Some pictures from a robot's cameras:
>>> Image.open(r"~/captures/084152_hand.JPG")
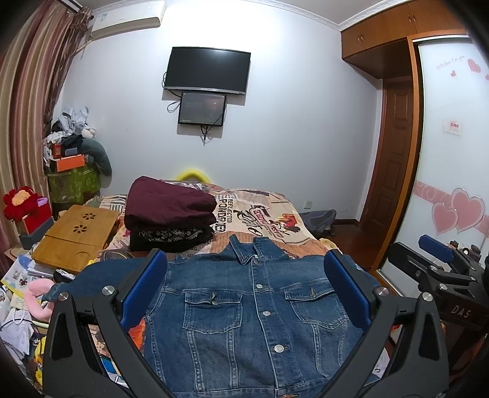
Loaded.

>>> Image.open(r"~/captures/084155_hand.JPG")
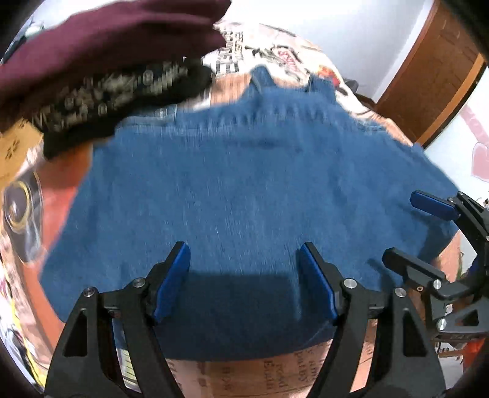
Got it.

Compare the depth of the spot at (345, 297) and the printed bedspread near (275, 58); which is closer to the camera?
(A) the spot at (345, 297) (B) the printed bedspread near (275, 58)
A
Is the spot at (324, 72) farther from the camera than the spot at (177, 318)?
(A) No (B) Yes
B
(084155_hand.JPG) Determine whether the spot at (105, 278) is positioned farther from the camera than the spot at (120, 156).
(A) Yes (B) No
B
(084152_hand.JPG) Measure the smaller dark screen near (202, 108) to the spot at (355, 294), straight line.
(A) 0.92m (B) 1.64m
B
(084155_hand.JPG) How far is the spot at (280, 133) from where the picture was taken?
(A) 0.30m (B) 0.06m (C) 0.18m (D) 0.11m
C
